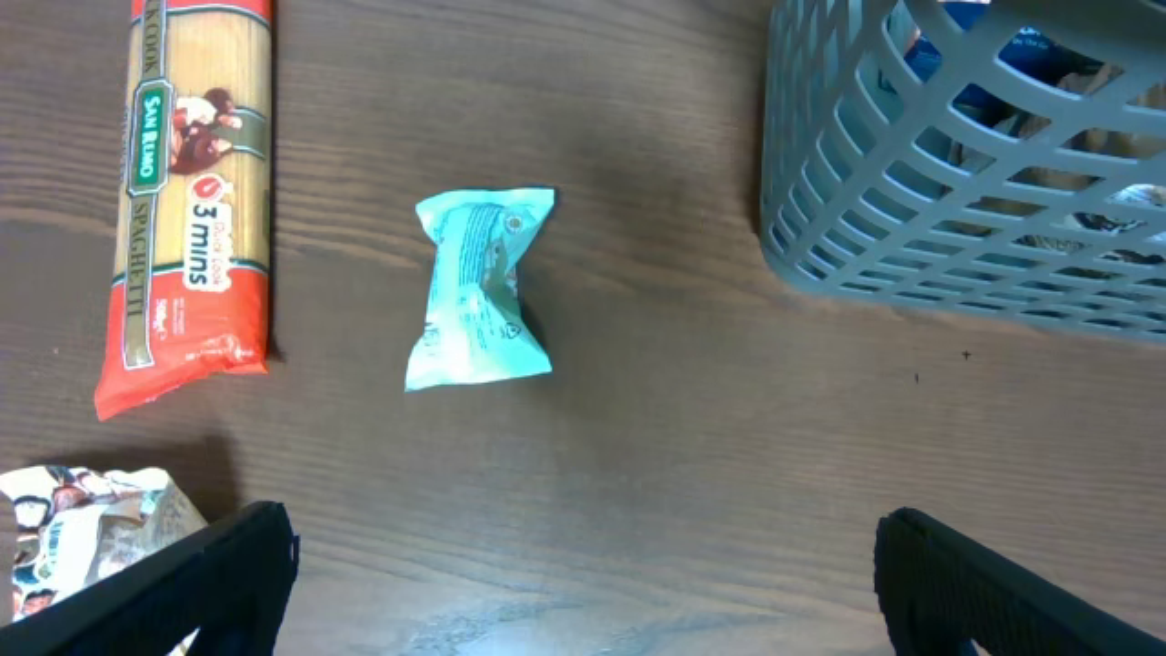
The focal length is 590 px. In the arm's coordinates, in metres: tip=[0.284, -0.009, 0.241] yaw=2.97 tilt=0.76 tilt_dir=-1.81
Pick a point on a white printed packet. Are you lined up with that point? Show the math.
White printed packet: at (73, 529)
Going straight down, the gripper lands at: (556, 519)
Offset right in the image: about -0.244 m
Offset up in the image: about -0.008 m
Image right, in the arm's axes = (cos(yaw), sin(yaw)) = (cos(2.97), sin(2.97)) = (-0.985, 0.171)
Image up, in the arm's axes = (-sin(yaw), cos(yaw)) = (-0.171, -0.985)
Move = offset right * image right + offset up * image up = -0.244 * (-0.985, 0.171) + (-0.008) * (-0.171, -0.985) = (0.242, -0.034) m
New position = tip + move = (0.284, -0.009) + (0.242, -0.034) = (0.526, -0.043) m
Distance to move = sqrt(0.242^2 + (-0.034)^2) = 0.244 m
Lined up (within 0.02 m)? 0.244 >= 0.02, so no
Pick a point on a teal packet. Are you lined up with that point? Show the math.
Teal packet: at (478, 290)
Going straight down, the gripper lands at: (556, 519)
Offset right in the image: about -0.045 m
Offset up in the image: about 0.116 m
Image right, in the arm's axes = (cos(yaw), sin(yaw)) = (cos(2.97), sin(2.97)) = (-0.985, 0.171)
Image up, in the arm's axes = (-sin(yaw), cos(yaw)) = (-0.171, -0.985)
Move = offset right * image right + offset up * image up = -0.045 * (-0.985, 0.171) + 0.116 * (-0.171, -0.985) = (0.024, -0.122) m
New position = tip + move = (0.284, -0.009) + (0.024, -0.122) = (0.308, -0.131) m
Distance to move = sqrt(0.024^2 + (-0.122)^2) = 0.124 m
Lined up (within 0.02 m)? 0.124 >= 0.02, so no
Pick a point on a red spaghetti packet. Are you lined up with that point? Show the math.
Red spaghetti packet: at (197, 183)
Going straight down, the gripper lands at: (556, 519)
Offset right in the image: about -0.217 m
Offset up in the image: about 0.187 m
Image right, in the arm's axes = (cos(yaw), sin(yaw)) = (cos(2.97), sin(2.97)) = (-0.985, 0.171)
Image up, in the arm's axes = (-sin(yaw), cos(yaw)) = (-0.171, -0.985)
Move = offset right * image right + offset up * image up = -0.217 * (-0.985, 0.171) + 0.187 * (-0.171, -0.985) = (0.182, -0.221) m
New position = tip + move = (0.284, -0.009) + (0.182, -0.221) = (0.466, -0.230) m
Distance to move = sqrt(0.182^2 + (-0.221)^2) = 0.286 m
Lined up (within 0.02 m)? 0.286 >= 0.02, so no
